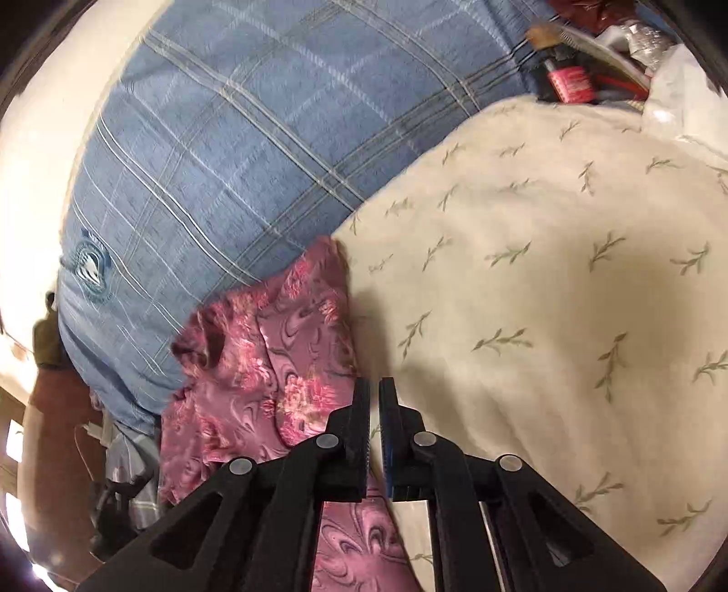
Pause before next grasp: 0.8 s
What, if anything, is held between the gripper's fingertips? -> Nothing
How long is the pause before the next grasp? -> 0.8 s
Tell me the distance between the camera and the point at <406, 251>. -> 17.8 cm, roughly.
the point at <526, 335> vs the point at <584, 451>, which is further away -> The point at <526, 335>.
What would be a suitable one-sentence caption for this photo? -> A black gripper hovers over a bed with a leaf-print cream sheet, a crumpled pink floral cloth and a blue plaid fabric.
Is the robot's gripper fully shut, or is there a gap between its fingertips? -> A narrow gap
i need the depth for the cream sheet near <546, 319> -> It's roughly 10.4 cm from the lens.
